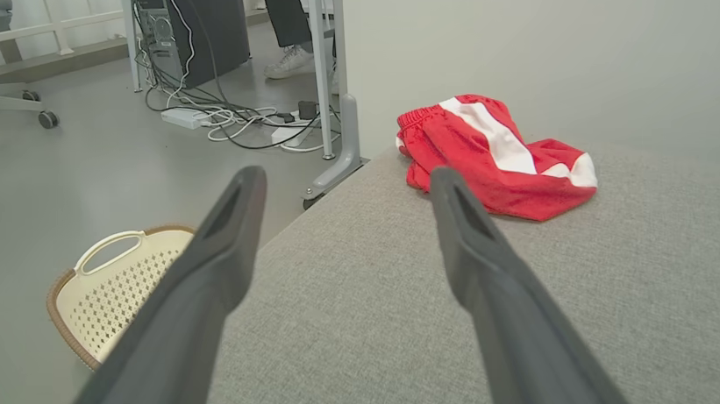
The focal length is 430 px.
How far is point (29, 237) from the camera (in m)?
1.096
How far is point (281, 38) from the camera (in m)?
1.919
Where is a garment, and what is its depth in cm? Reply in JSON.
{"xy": [531, 179], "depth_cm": 34.2}
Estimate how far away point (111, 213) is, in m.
1.152
